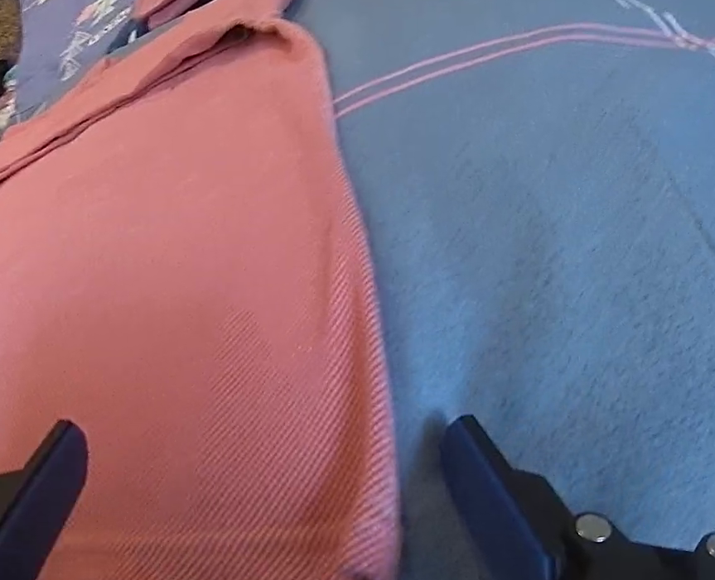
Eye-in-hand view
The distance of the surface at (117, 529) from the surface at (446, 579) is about 88 mm.
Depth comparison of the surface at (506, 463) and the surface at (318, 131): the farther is the surface at (318, 131).
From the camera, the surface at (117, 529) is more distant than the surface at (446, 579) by 21 mm.
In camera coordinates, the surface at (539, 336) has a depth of 121 mm.
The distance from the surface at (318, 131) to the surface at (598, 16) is 177 mm.
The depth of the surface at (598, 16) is 228 mm.
